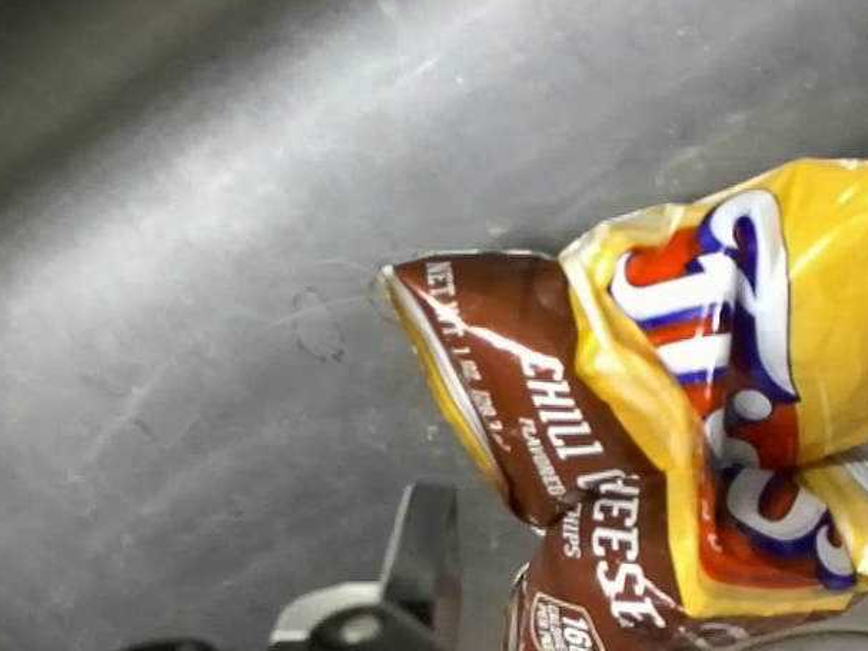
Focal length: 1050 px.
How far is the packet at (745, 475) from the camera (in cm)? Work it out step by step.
True size ~ 7.7 cm
Edge pixels: (678, 205), (784, 627)
Apparent size = sqrt((784 - 678)**2 + (627 - 205)**2) = 435 px
Depth = focal length * true size / apparent size = 1050 * 7.7 / 435 = 18.6 cm
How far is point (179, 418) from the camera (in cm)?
25.9
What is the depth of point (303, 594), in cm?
27.4
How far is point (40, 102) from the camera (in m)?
0.229
